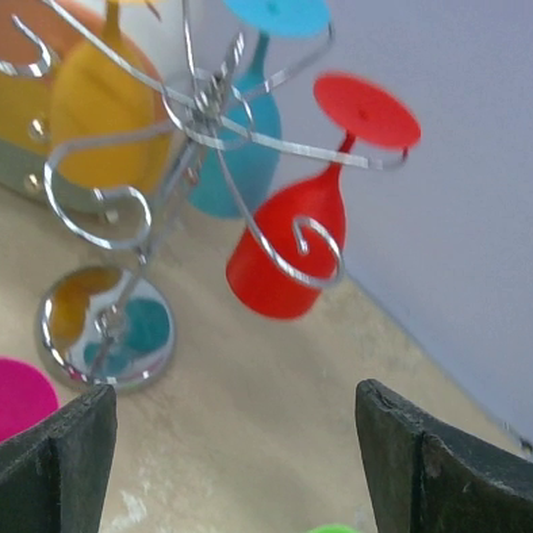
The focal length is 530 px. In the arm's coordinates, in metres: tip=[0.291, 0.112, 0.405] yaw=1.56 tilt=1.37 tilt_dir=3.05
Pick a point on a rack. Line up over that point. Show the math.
Rack: at (186, 102)
Spot straight below the gripper: (71, 530)
Gap right in the picture ≈ 0.002 m
Gap up in the picture ≈ 0.196 m
Picture right, in the arm's axes = (cos(yaw), sin(yaw)) = (cos(1.56), sin(1.56)) = (0.011, 1.000)
Picture up, in the arm's axes = (-sin(yaw), cos(yaw)) = (-1.000, 0.011)
Move = gap right · picture right + gap up · picture up = 0.002 · (0.011, 1.000) + 0.196 · (-1.000, 0.011) = (-0.196, 0.004) m
Target = tip + move = (0.291, 0.112) + (-0.196, 0.004) = (0.095, 0.116) m
Length of the move = √((-0.196)² + 0.004²) = 0.196 m
Lined up to begin with (within 0.02 m)? 0.196 ≥ 0.02, so no
